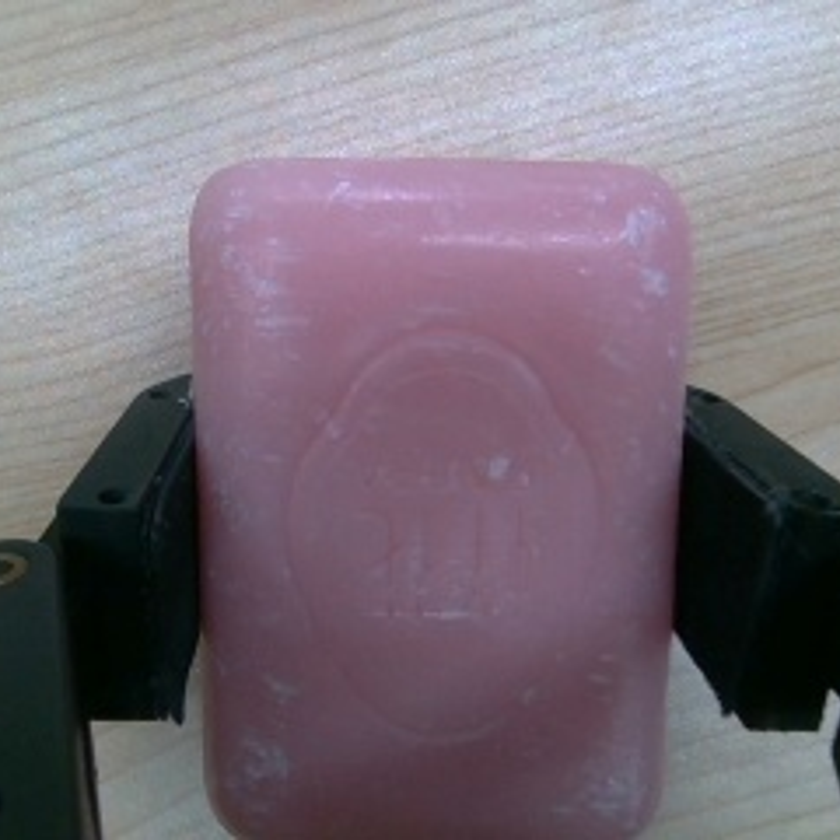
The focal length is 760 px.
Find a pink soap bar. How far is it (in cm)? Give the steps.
Location: (442, 299)
Endpoints: (201, 500), (673, 500)
Span in pixels = 673 - 201 = 472 px
Physical span ≈ 4.6 cm
Distance from the camera = focal length * physical span / span in pixels = 760 * 4.6 / 472 = 7.4 cm
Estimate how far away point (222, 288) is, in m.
0.070
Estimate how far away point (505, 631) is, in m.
0.072
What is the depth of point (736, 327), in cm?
10.5
